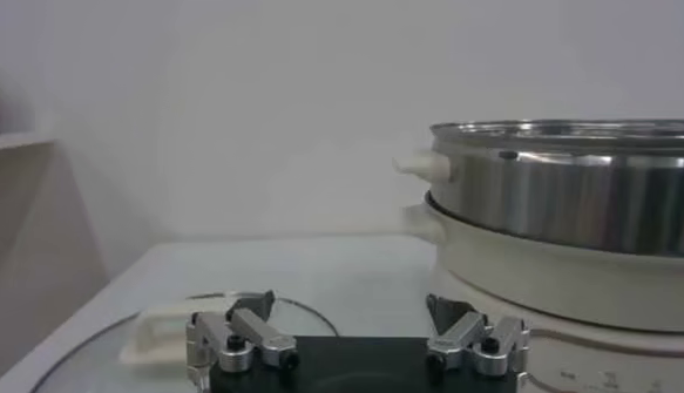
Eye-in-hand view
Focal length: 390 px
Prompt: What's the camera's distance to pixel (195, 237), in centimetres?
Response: 72.4 centimetres

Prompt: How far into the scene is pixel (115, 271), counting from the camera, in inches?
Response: 29.1 inches

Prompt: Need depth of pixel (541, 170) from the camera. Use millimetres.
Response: 270 millimetres

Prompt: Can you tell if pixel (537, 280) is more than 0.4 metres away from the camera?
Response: no

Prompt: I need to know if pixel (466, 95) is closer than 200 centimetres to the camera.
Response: yes

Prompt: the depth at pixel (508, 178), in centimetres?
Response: 28.6 centimetres

